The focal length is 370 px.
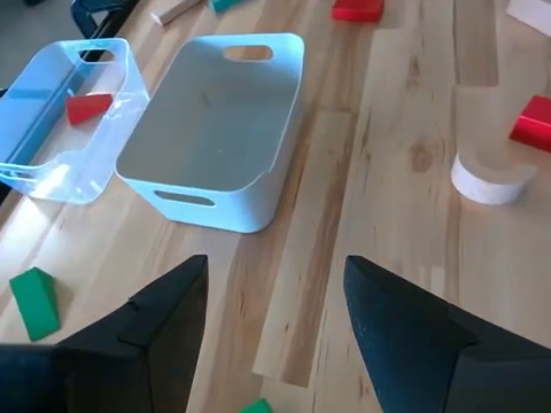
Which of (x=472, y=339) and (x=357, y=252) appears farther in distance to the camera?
(x=357, y=252)

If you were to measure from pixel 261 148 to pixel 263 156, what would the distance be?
0.47 inches

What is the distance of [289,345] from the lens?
296mm

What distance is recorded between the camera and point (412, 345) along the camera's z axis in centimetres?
7.4

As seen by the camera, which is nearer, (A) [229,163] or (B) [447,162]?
(B) [447,162]

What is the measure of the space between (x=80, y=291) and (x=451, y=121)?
1.336 ft

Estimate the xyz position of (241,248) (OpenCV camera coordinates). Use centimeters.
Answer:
(-3.2, 3.9, 34.9)

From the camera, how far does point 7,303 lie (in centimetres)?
36.1

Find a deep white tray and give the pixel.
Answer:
(211, 184)

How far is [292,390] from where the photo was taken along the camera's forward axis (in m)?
0.279

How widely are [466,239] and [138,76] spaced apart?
0.405 metres

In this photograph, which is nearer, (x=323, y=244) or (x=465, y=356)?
(x=465, y=356)

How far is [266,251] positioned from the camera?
1.123 feet

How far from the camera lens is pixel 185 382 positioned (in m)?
0.078

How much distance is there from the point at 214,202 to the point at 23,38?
3.034 m

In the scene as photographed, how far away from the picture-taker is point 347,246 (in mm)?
332

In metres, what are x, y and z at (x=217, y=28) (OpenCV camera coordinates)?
(-0.088, -0.267, 0.552)

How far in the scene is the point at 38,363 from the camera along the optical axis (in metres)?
0.033
